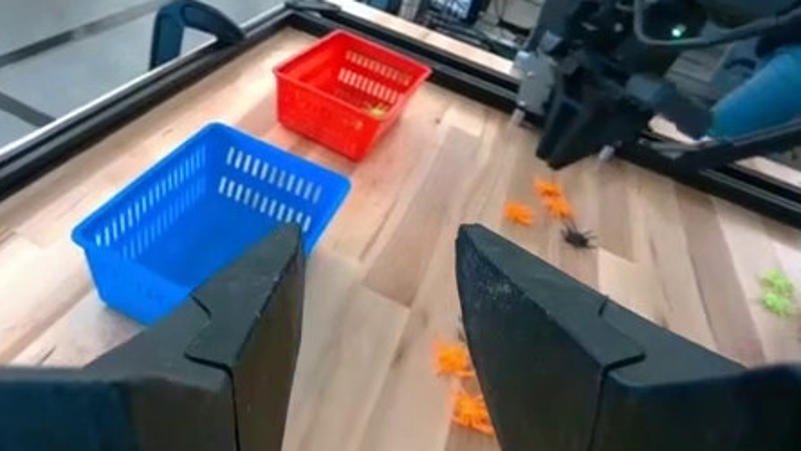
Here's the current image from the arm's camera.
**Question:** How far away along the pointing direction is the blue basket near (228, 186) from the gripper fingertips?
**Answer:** 30.7 cm

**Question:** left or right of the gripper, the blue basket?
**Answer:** Left

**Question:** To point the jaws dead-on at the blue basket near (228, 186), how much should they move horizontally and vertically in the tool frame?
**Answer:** 9.0 cm left, 11.9 cm down

